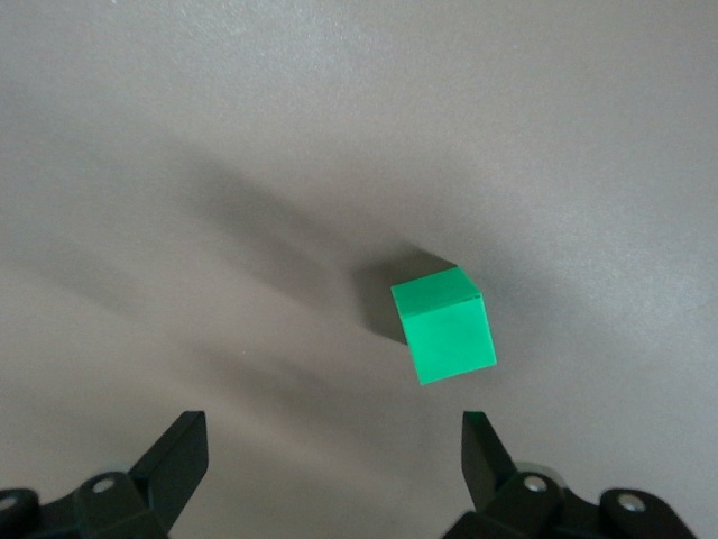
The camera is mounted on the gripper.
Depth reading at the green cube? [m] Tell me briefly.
About 0.165m.
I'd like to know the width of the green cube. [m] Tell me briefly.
Close to 0.032m.
